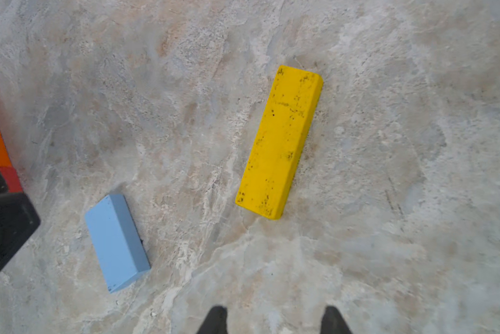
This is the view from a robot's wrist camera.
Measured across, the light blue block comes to 3 centimetres.
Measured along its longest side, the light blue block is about 6 centimetres.
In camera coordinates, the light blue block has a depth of 23 centimetres.
